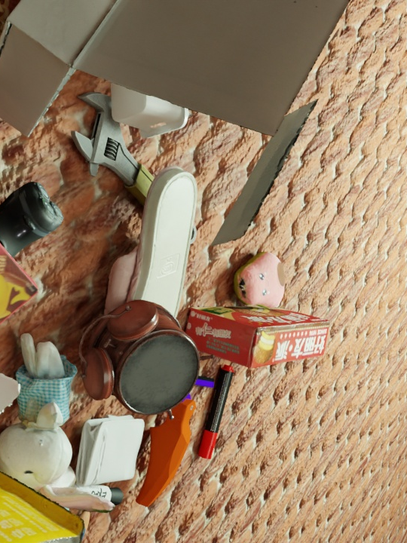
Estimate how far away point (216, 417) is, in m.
1.052
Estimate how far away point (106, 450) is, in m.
0.843
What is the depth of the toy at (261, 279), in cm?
105.3
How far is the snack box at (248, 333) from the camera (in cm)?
102.5
